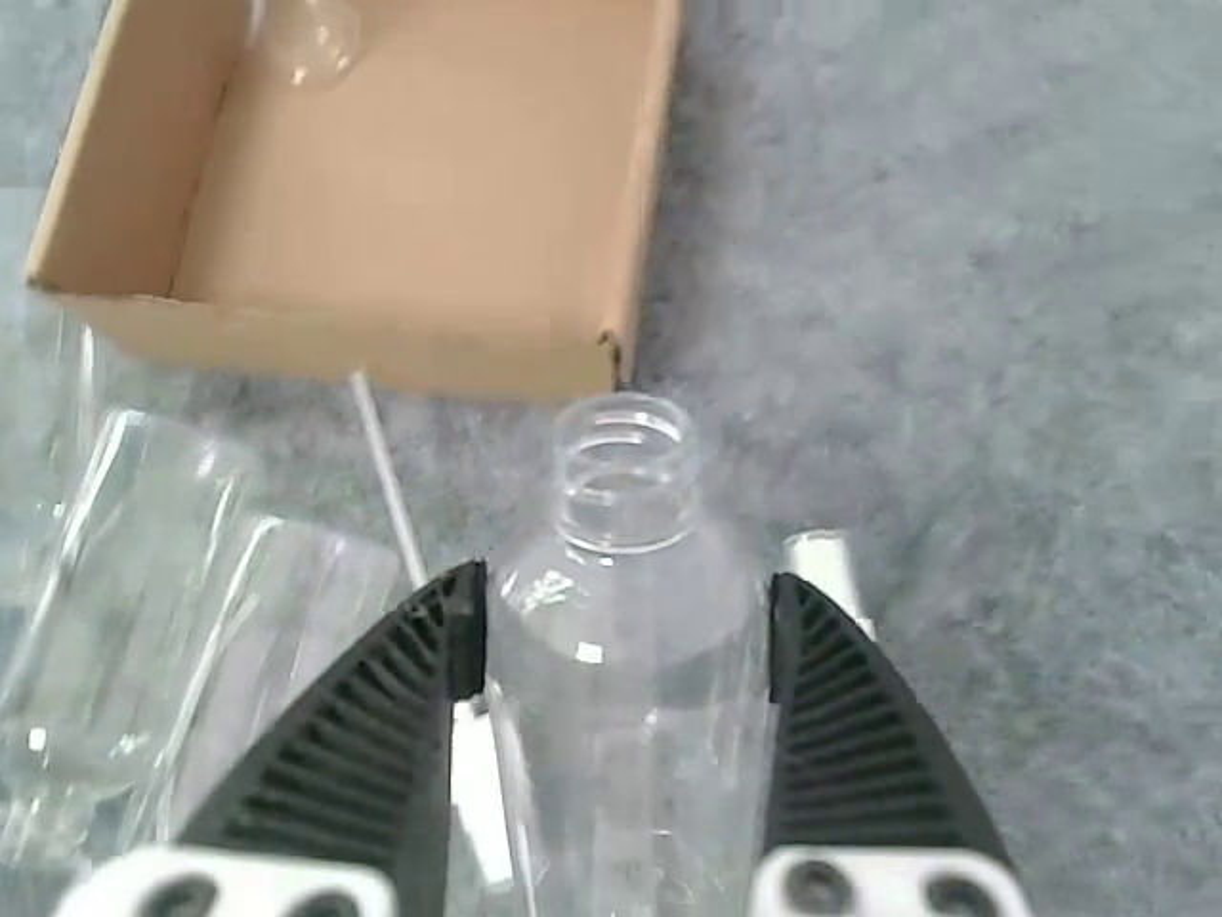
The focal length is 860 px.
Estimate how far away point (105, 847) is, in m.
0.24
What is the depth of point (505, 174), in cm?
30.1
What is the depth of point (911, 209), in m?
0.30
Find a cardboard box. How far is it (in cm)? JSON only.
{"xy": [430, 224], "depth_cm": 29.5}
